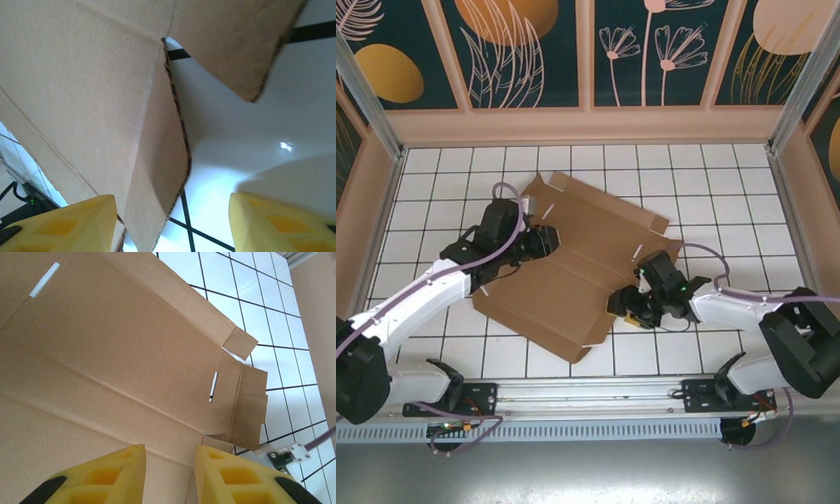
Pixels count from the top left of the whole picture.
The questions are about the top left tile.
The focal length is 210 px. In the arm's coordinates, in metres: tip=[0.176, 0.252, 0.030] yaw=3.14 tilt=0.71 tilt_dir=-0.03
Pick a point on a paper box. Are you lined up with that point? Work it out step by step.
Paper box: at (94, 105)
Going straight down, the gripper lands at: (194, 184)
Gap right in the image ≈ -0.079 m
Gap up in the image ≈ 0.026 m
Image right, in the arm's axes = (cos(yaw), sin(yaw)) = (cos(3.14), sin(3.14)) = (-1.000, 0.002)
Image up, in the arm's axes = (-sin(yaw), cos(yaw)) = (-0.002, -1.000)
Move = gap right × image right + gap up × image up = -0.079 × (-1.000, 0.002) + 0.026 × (-0.002, -1.000) = (0.079, -0.026) m
New position = tip + move = (0.176, 0.252) + (0.079, -0.026) = (0.255, 0.226) m
Distance to move = √(0.079² + (-0.026)²) = 0.083 m
Lined up (within 0.02 m)? 0.083 ≥ 0.02, so no
